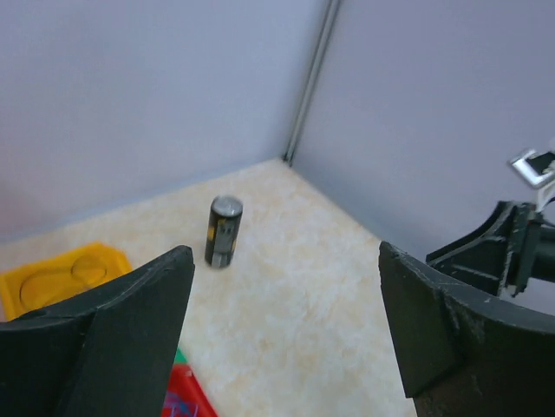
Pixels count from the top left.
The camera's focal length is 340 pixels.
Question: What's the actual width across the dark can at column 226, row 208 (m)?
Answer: ~0.052 meters.

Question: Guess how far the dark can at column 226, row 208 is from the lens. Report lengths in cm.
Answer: ~59.7 centimeters.

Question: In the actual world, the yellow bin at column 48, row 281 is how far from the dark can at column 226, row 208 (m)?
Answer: ~0.301 meters.

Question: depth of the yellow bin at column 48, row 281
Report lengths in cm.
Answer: ~52.8 centimeters.

